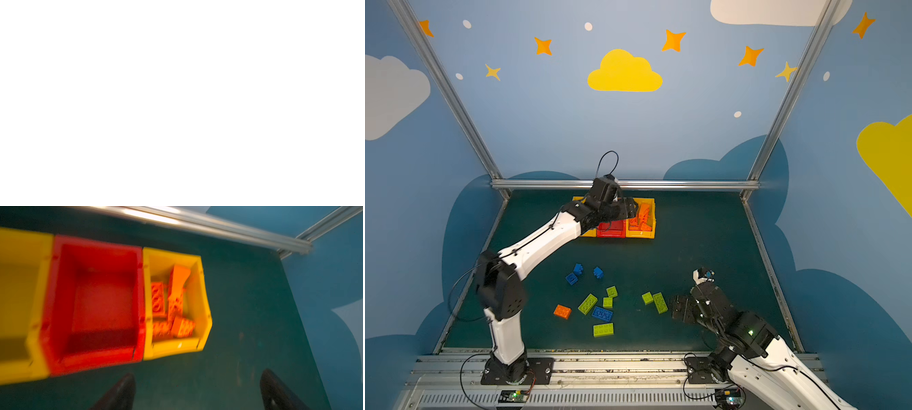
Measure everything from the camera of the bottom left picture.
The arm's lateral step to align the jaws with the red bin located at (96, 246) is 15.6 centimeters to the left.
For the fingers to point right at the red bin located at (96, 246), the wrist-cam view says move up.
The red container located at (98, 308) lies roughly 25.0 centimeters from the fingertips.
